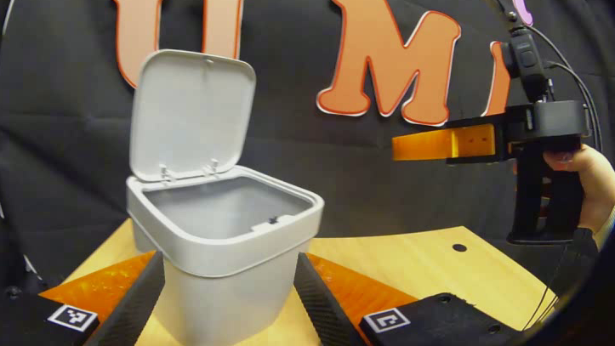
Of the spot at <412, 69> and the spot at <253, 298>, the camera is closer to the spot at <253, 298>.
The camera sees the spot at <19, 111> at a depth of 359 mm.
Depth comparison of the spot at <114, 48> and the spot at <378, 220>: the farther is the spot at <378, 220>.
